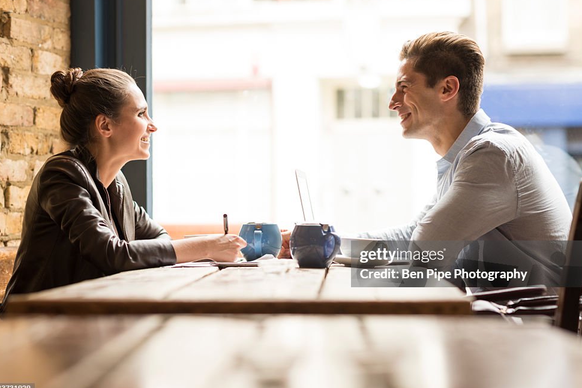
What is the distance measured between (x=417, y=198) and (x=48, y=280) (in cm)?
575

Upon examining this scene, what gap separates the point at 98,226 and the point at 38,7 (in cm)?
130

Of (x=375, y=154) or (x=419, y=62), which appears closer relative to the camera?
(x=419, y=62)

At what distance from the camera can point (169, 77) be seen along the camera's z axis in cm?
690

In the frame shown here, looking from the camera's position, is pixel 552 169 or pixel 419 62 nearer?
pixel 419 62

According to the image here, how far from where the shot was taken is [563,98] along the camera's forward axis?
17.3 ft

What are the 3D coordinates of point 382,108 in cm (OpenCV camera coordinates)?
(111, -103, 703)

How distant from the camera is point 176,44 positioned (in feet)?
22.9

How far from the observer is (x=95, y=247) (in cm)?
140

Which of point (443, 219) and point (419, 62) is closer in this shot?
point (443, 219)

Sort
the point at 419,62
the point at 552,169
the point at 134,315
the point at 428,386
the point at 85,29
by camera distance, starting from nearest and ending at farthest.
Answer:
the point at 428,386
the point at 134,315
the point at 419,62
the point at 85,29
the point at 552,169

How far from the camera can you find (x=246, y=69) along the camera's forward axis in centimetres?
704

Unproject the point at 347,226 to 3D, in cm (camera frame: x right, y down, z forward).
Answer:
(71, 41, 724)

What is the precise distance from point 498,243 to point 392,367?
121 cm

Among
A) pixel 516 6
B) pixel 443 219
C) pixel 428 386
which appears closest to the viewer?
pixel 428 386

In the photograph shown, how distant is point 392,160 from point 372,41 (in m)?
1.43

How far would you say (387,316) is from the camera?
2.63 ft

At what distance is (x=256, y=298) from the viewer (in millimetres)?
853

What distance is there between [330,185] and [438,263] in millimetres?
5935

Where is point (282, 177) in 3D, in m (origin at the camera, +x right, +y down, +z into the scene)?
(-0.10, -0.19, 6.97)

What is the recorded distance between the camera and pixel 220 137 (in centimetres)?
701

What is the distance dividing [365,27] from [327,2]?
21.1 inches

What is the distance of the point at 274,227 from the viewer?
1.70 metres
